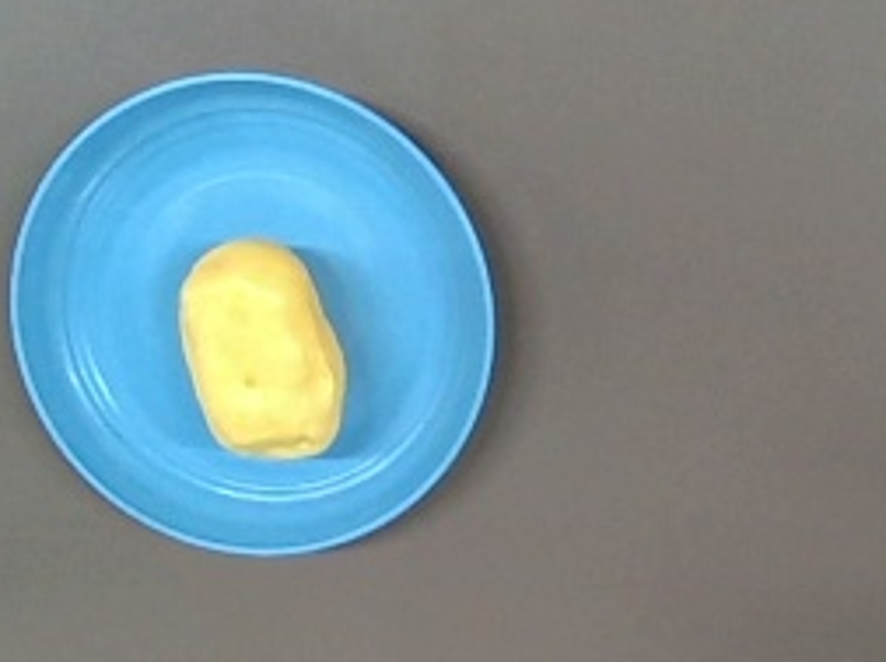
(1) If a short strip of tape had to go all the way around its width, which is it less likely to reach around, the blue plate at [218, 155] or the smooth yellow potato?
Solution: the blue plate
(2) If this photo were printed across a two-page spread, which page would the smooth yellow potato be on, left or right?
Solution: left
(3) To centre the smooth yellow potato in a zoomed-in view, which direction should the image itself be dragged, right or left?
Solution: right
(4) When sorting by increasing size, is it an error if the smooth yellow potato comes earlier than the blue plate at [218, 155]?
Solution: no
